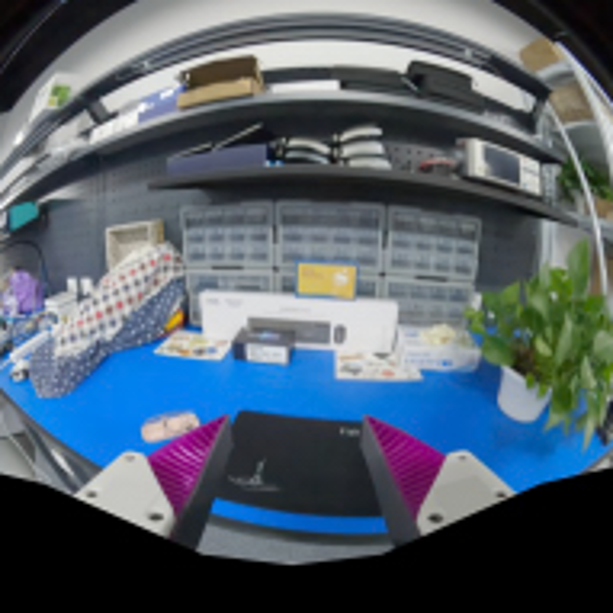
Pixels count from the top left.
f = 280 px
Prompt: Of the surface at <312, 203> and the surface at <136, 216>, which one is farther from the camera? Use a full sentence.
Response: Between the surface at <312, 203> and the surface at <136, 216>, the one that lies farther from the camera is the surface at <136, 216>.

Prompt: Work out how far the surface at <136, 216> is from the surface at <386, 107>. In m, please. Use a full sentence.
Response: The estimated distance from the surface at <386, 107> to the surface at <136, 216> is 0.980 m.

Prompt: What's the range from the camera to the surface at <126, 370> (m)? Use a full sentence.
Response: The surface at <126, 370> is at a depth of 0.599 m.

Prompt: Between the surface at <386, 107> and the surface at <207, 216>, which is further from where the shot was taken? Use a full sentence.
Response: Ranking the surface at <207, 216> and the surface at <386, 107> by depth, the farther comes out as the surface at <207, 216>.

